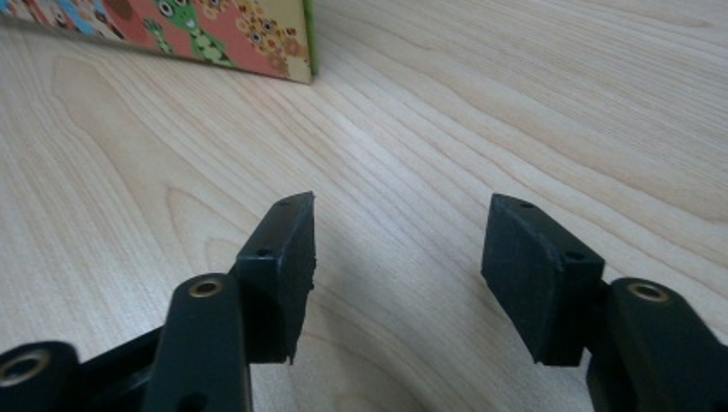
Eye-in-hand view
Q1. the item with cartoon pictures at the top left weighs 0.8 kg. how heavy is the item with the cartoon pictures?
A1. it weighs 0.8 kg.

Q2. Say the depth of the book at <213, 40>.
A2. 17.0 cm.

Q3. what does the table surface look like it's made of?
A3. light wood or wood-look laminate

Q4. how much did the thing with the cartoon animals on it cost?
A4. i can't tell what it cost from a photo.

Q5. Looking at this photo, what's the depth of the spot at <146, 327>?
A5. 11.4 cm.

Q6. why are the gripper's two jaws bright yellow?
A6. they're not yellow, both jaws are black.

